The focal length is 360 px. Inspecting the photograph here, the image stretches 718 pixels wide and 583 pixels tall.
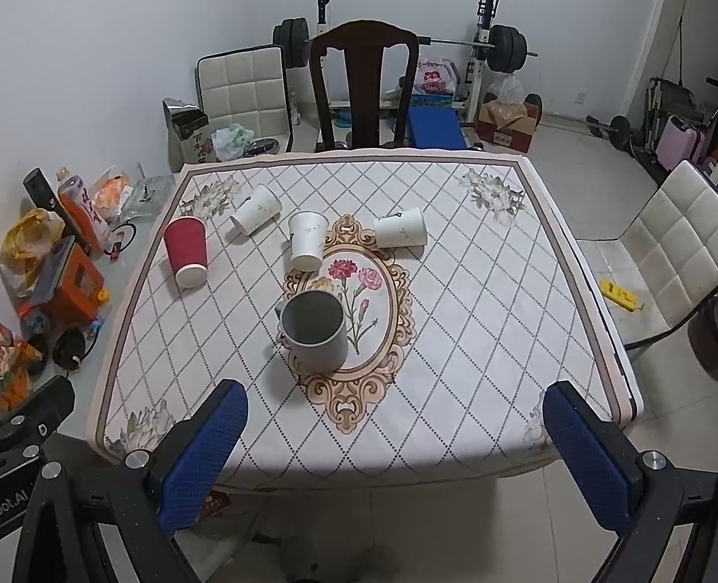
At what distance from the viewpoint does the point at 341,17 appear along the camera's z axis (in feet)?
6.033

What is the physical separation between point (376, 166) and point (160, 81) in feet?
3.167

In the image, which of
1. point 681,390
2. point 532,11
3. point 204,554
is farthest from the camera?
point 532,11

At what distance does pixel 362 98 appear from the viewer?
4.261 feet

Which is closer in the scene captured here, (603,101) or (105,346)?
(105,346)

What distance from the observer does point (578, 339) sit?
52.8 cm

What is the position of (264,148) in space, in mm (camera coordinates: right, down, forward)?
(-420, -610, 1419)

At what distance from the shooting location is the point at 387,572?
85.0 centimetres

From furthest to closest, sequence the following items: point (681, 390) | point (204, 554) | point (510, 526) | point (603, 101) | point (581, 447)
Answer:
point (603, 101) → point (681, 390) → point (510, 526) → point (204, 554) → point (581, 447)

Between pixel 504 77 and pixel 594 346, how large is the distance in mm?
2076

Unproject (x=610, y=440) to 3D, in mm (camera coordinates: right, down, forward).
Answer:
(65, 40, 71)

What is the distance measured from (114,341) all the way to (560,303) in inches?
32.87

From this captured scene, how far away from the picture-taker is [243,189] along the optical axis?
78.6 cm

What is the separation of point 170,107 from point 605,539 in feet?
7.473

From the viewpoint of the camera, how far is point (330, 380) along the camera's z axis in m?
0.514

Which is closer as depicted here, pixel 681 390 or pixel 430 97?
pixel 681 390

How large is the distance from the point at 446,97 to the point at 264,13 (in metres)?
1.366

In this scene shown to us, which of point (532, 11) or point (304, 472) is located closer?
point (304, 472)

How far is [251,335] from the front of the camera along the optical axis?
56.2cm

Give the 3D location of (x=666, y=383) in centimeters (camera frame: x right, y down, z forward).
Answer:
(136.4, 43.5, 112.1)

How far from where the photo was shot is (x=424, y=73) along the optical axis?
1.916 meters

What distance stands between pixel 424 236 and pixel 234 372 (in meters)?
0.391

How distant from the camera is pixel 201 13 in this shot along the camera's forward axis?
3.827ft
